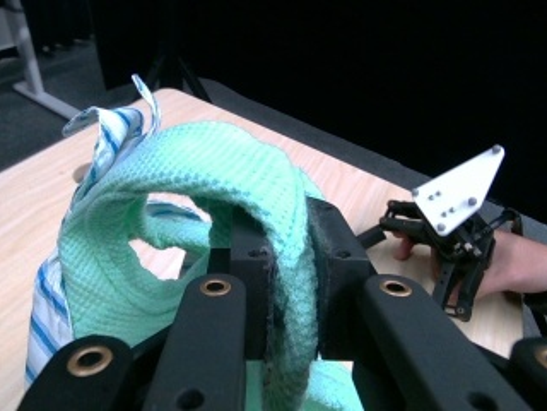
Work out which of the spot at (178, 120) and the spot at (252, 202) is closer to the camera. The spot at (252, 202)
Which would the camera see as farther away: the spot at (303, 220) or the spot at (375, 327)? The spot at (303, 220)
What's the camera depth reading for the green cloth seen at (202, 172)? Approximately 0.091 metres
